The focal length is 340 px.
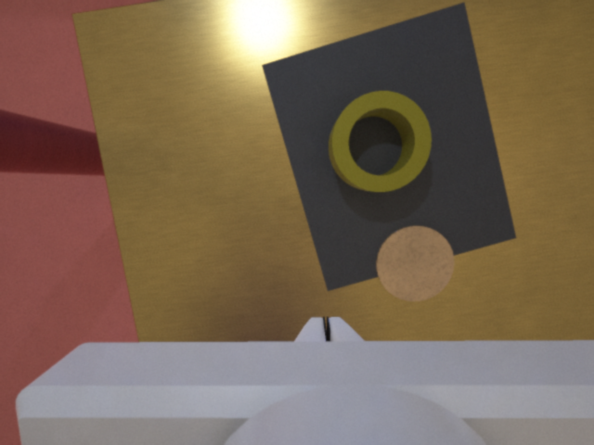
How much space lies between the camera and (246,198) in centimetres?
44.2

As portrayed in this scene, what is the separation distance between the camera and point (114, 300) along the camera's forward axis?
1270mm

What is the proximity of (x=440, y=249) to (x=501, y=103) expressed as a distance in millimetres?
201

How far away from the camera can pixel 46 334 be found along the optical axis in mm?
1287

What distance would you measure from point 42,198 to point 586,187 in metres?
1.52

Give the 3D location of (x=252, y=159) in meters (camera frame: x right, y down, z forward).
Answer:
(-0.057, -0.081, 0.436)

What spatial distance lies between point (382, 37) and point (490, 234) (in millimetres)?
288

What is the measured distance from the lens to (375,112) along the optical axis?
1.331 feet

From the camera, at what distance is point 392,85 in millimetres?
424

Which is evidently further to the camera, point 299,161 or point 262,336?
point 262,336

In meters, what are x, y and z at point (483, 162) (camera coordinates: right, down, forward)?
(0.240, -0.077, 0.435)

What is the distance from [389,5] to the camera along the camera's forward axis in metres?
0.41

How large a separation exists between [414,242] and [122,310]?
120.2 cm

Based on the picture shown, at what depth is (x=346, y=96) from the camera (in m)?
0.43

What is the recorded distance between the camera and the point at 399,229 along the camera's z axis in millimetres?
446

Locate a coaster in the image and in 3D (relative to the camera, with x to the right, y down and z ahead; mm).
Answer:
(415, 263), at (157, 55, 447)
